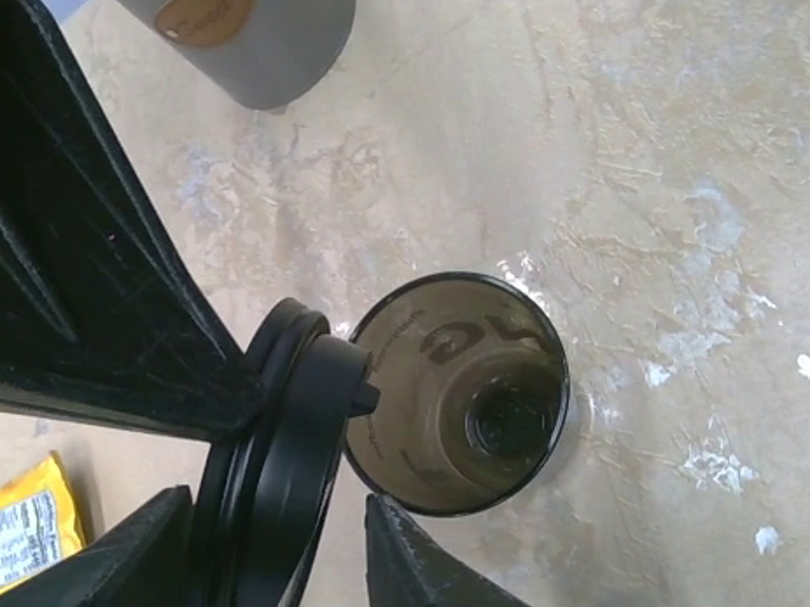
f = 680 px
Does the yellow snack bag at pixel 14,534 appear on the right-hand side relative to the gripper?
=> No
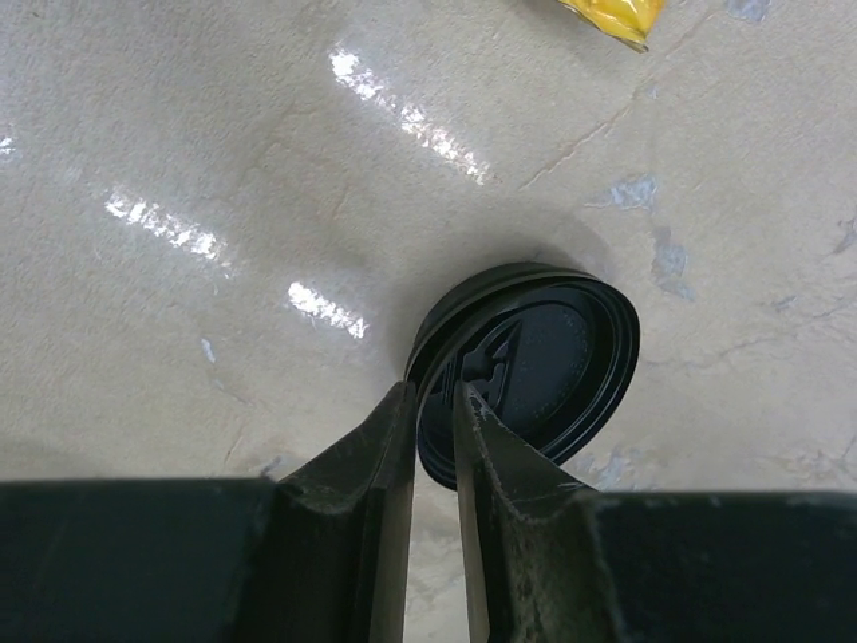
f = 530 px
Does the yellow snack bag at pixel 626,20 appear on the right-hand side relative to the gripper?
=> Yes
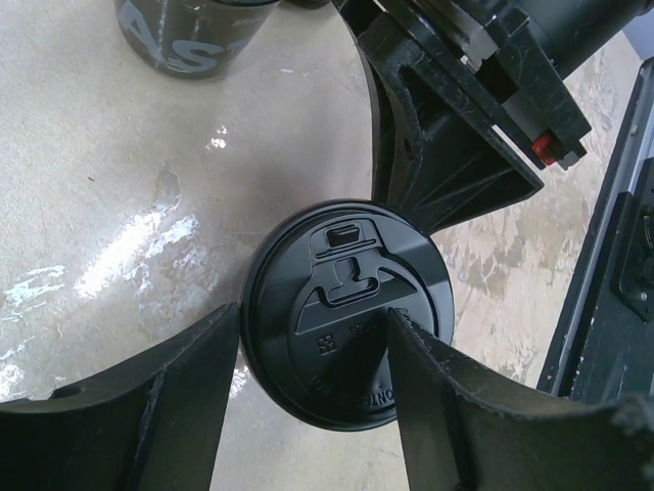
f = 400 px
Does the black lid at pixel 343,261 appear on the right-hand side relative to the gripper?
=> Yes
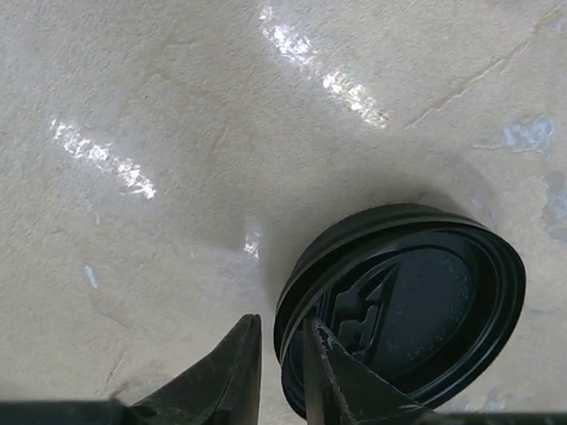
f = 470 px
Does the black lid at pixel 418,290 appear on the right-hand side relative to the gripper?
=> Yes
